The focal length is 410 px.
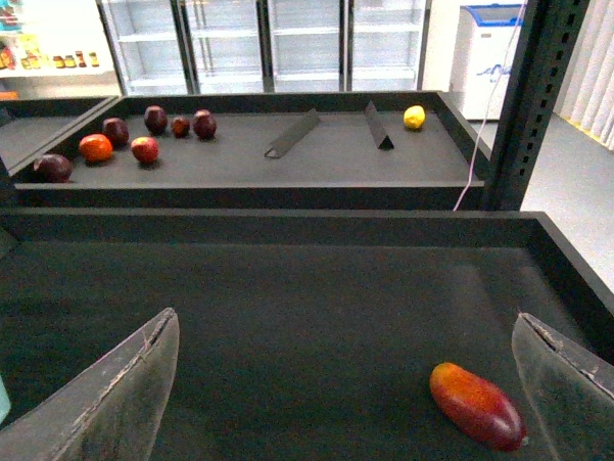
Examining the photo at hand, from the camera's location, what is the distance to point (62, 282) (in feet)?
2.472

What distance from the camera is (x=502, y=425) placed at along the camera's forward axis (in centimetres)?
44.7

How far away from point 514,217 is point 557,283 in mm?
146

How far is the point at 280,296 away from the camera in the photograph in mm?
704

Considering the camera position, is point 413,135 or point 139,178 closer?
point 139,178

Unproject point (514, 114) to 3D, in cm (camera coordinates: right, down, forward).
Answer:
(37.1, -20.6, 72.0)

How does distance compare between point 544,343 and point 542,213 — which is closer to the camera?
point 544,343

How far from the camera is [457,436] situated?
47.8 centimetres

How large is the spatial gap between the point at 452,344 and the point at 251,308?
12.67 inches

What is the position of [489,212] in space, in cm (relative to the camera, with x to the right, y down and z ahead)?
(35.8, -3.6, 79.0)

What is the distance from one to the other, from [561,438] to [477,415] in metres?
0.439

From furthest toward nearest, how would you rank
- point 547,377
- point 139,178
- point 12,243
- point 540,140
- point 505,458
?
point 139,178 → point 12,243 → point 540,140 → point 505,458 → point 547,377

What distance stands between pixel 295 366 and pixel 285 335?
2.39 inches

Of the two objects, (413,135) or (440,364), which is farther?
(413,135)

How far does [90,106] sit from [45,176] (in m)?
0.669

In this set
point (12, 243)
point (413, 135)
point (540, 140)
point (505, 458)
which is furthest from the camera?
point (413, 135)

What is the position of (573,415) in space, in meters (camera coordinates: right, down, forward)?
(0.053, 0.037, 0.079)

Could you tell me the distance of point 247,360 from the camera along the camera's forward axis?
59.2 centimetres

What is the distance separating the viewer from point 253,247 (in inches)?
32.58

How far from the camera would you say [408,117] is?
1338 mm

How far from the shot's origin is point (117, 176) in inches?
44.39

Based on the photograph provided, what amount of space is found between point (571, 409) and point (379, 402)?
48.4 cm

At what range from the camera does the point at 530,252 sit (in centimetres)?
77.6
